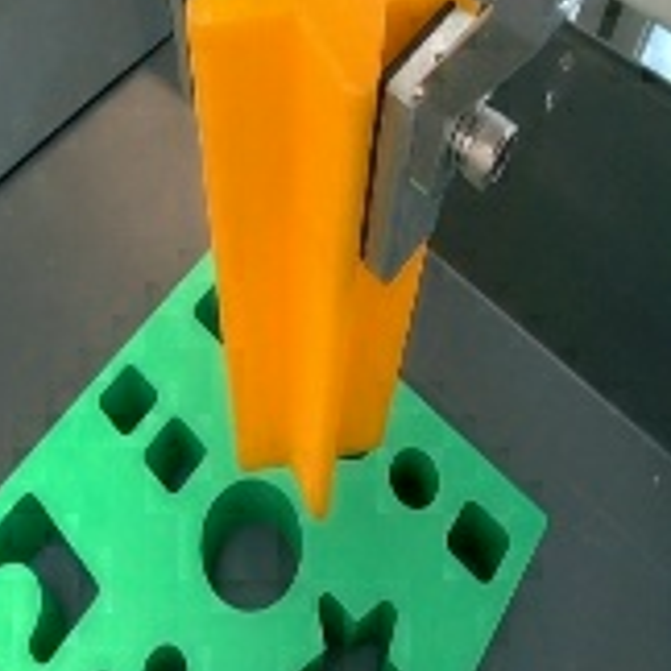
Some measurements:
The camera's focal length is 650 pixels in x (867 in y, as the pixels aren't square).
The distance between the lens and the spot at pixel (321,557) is 338 millimetres.
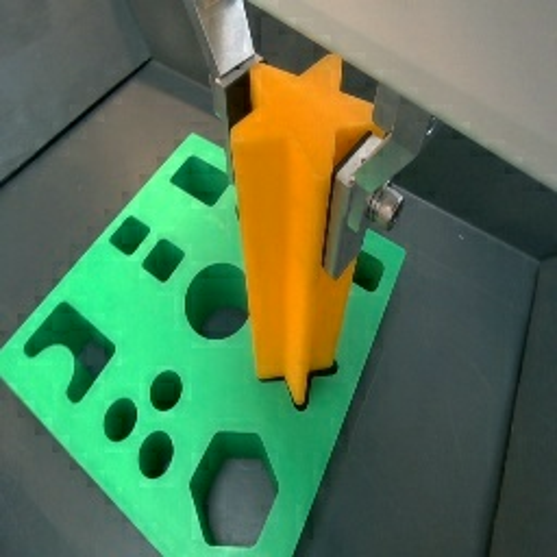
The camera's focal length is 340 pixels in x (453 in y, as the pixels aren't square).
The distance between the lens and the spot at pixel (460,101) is 66 millimetres.
